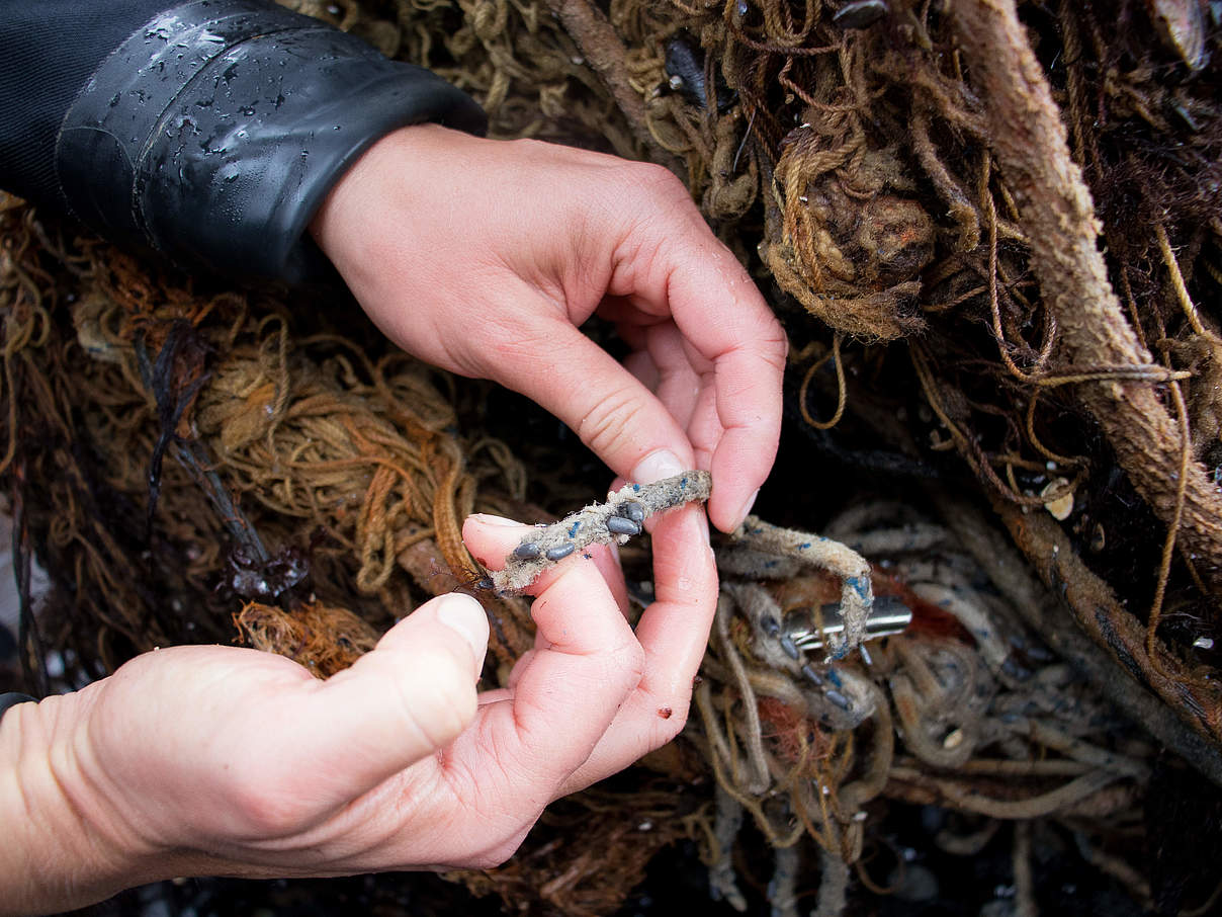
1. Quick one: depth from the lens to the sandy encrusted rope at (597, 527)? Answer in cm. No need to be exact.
Approximately 27 centimetres.
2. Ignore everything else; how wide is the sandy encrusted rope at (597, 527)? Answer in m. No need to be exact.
It's about 0.01 metres across.
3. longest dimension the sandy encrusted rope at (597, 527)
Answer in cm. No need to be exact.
About 6 centimetres, I think.
